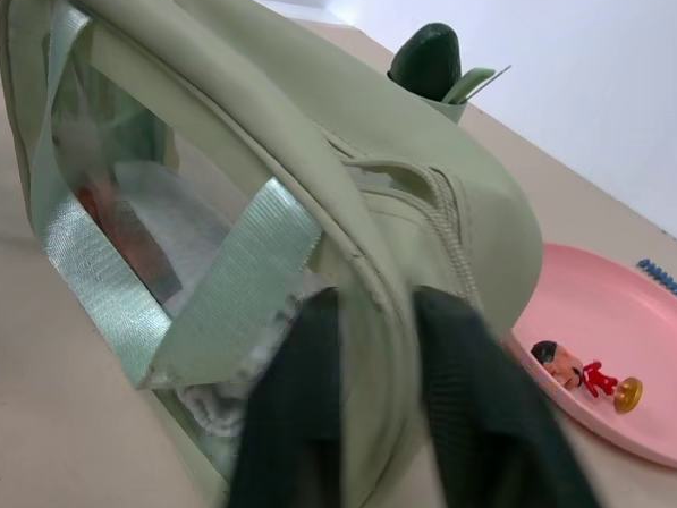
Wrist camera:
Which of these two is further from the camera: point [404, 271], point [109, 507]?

point [109, 507]

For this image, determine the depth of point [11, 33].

17.2 centimetres

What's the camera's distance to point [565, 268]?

37.8 centimetres

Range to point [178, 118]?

12.7 centimetres

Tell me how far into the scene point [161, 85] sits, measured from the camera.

12.9 centimetres

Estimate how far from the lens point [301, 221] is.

10.3 centimetres

